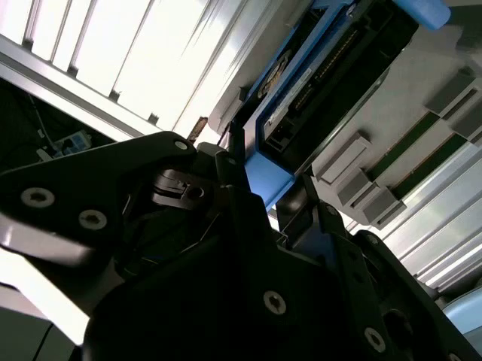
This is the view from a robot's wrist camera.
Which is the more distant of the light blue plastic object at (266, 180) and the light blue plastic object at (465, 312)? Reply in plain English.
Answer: Farther: the light blue plastic object at (465, 312)
